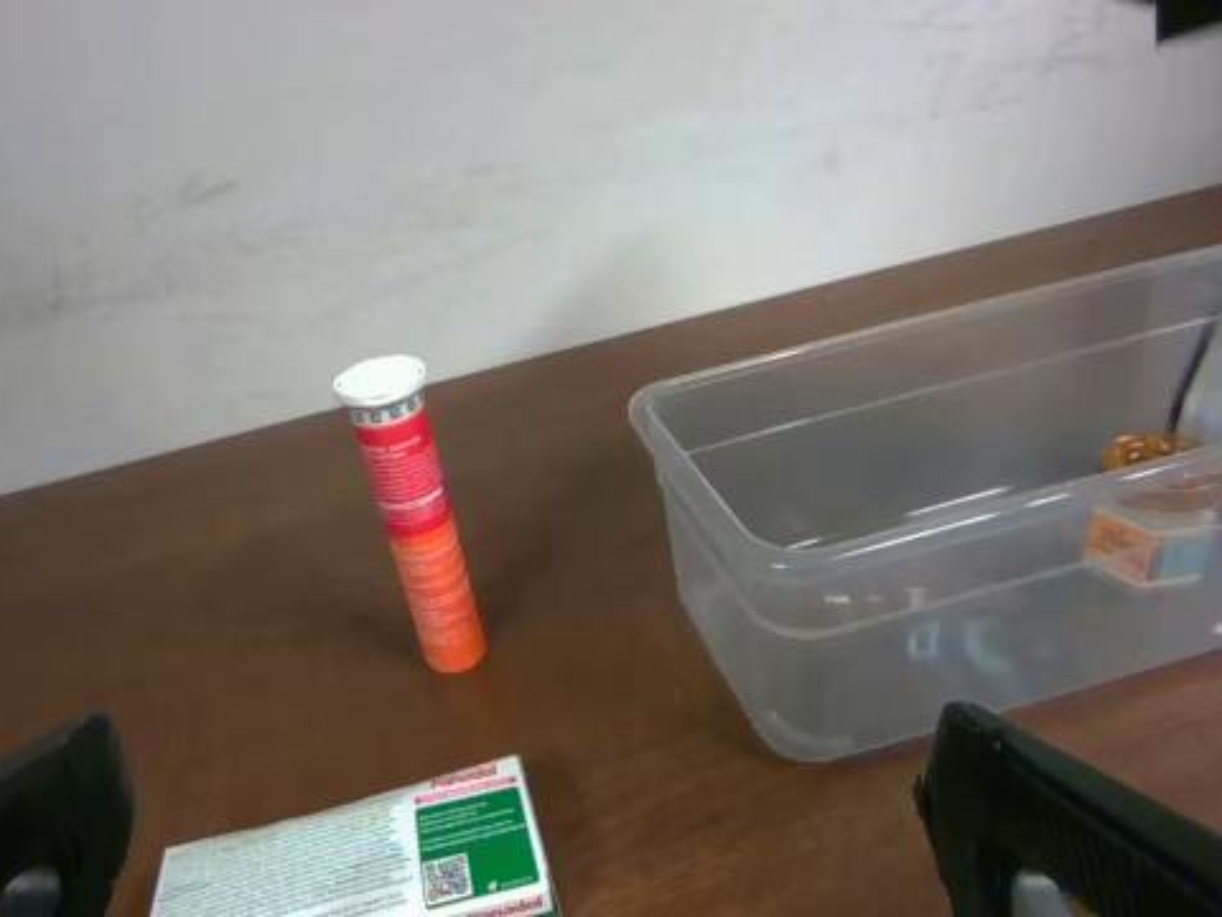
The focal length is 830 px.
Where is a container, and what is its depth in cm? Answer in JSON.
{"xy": [884, 485], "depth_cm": 38.6}
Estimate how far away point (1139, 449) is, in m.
0.327
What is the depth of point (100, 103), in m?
0.514
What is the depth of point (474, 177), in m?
0.585
